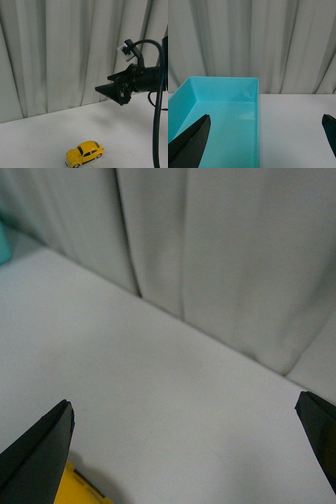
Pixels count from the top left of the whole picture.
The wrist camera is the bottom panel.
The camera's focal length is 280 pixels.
Relative to the gripper, the yellow beetle toy at pixel (84, 492) is on the left.
As shown by the wrist cam, the gripper reaches the yellow beetle toy at pixel (84, 492) in aim by moving down.
Along the tool axis, the yellow beetle toy at pixel (84, 492) sits beyond the tool tip by 7 centimeters.
